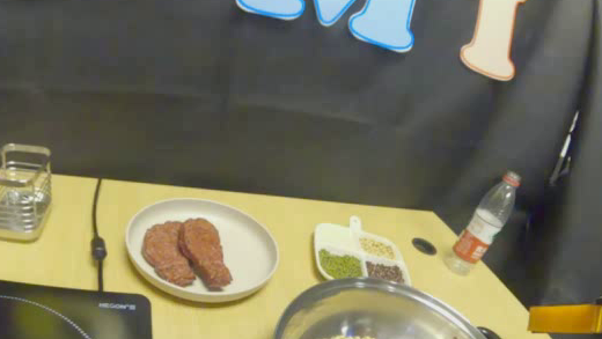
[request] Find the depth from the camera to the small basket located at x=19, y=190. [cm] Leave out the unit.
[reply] 32.7
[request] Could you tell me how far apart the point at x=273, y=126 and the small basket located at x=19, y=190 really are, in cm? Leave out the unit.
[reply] 40.1
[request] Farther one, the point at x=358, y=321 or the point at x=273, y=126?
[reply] point at x=273, y=126
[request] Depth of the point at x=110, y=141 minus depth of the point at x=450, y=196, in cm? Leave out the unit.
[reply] -34.0
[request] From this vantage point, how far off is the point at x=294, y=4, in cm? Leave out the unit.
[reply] 52.6
